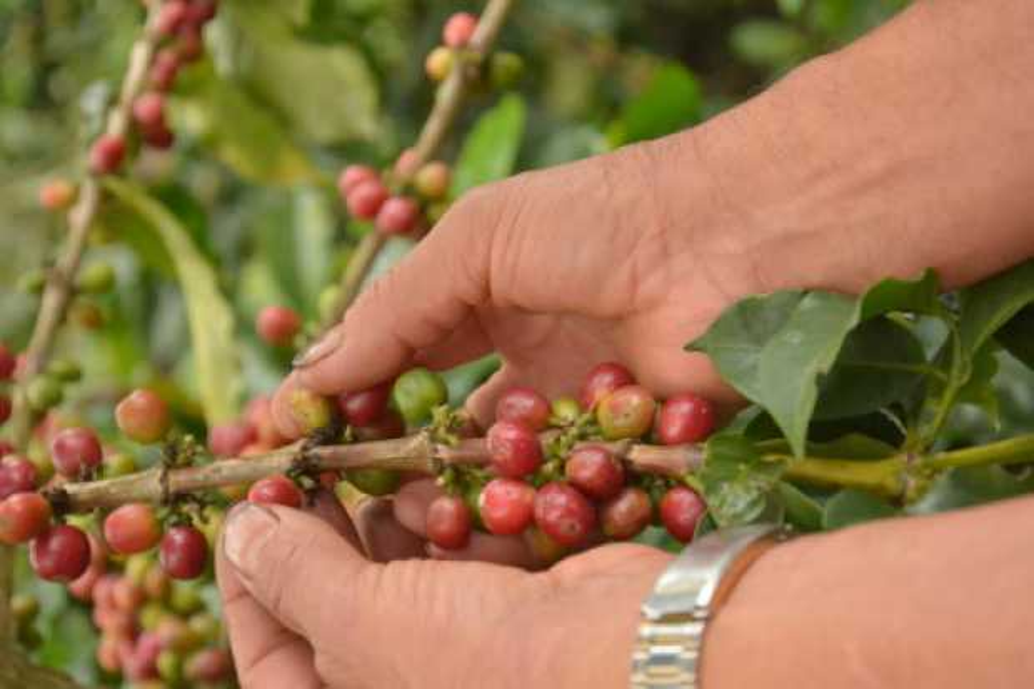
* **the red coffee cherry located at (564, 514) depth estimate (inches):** 18
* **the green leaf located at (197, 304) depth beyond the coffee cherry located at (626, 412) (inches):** 6
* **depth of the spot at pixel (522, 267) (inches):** 20
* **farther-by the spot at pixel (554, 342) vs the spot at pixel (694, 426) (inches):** 3
